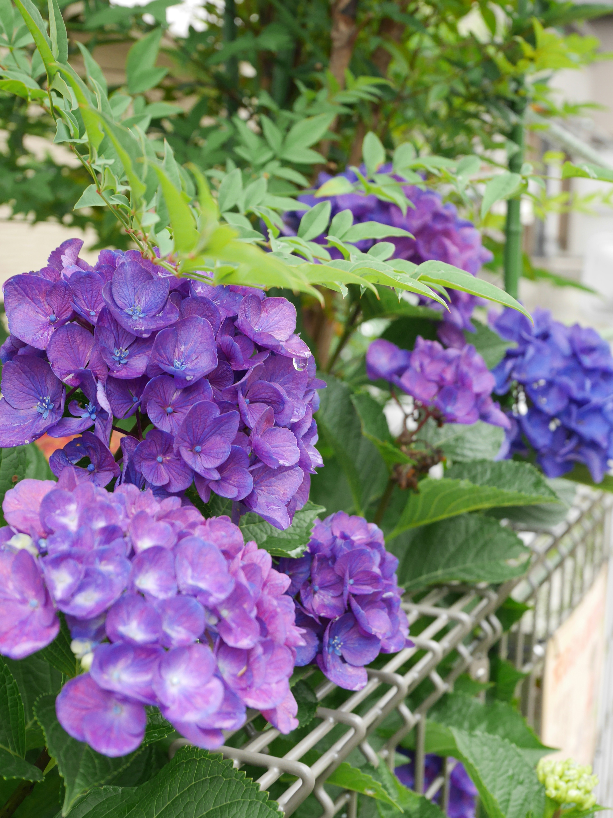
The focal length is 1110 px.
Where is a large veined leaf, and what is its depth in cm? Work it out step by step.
Position in the image: (473, 491)
Opposite edges: (403, 510), (542, 477)
Span in the image = √((542 − 403)² + (510 − 477)²) = 143 px
True span ≈ 10.5 cm
Depth = focal length × true span ÷ span in the image = 1110 × 10.5 ÷ 143 = 81.5 cm
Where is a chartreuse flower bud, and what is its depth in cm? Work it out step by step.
Position in the image: (568, 782)
Opposite edges: (538, 765), (595, 797)
Span in the image = √((595 − 538)² + (797 − 765)²) = 65 px
True span ≈ 4.3 cm
Depth = focal length × true span ÷ span in the image = 1110 × 4.3 ÷ 65 = 73.4 cm
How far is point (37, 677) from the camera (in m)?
0.665
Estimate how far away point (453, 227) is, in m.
0.887
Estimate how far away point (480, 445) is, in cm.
89.1
